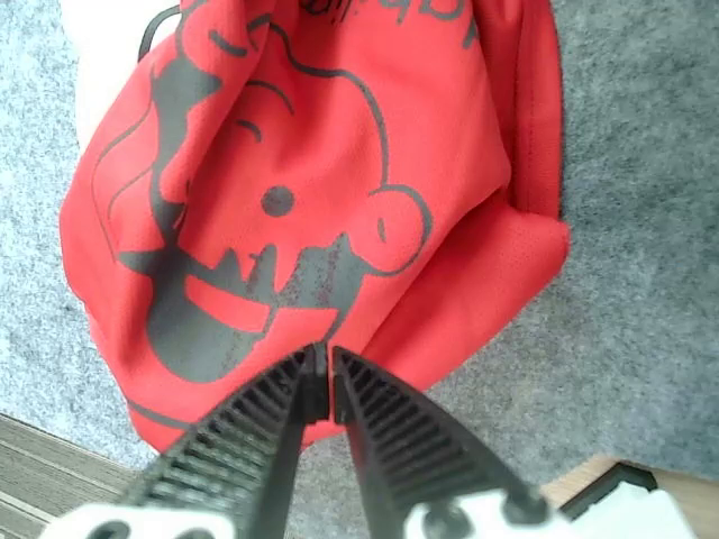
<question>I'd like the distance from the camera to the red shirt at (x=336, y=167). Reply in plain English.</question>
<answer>Looks like 15.0 centimeters.</answer>
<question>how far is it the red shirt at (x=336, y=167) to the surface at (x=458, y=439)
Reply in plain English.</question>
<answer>approx 8.8 centimeters</answer>
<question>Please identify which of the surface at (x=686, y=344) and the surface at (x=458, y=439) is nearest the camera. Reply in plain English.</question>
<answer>The surface at (x=458, y=439) is closer to the camera.</answer>
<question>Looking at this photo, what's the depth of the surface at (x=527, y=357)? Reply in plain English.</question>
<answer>It's about 21.2 centimeters away.</answer>
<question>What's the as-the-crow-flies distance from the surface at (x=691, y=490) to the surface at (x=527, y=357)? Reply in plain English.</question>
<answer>~8.2 centimeters</answer>
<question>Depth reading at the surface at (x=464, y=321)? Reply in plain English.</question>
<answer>Around 16.4 centimeters.</answer>
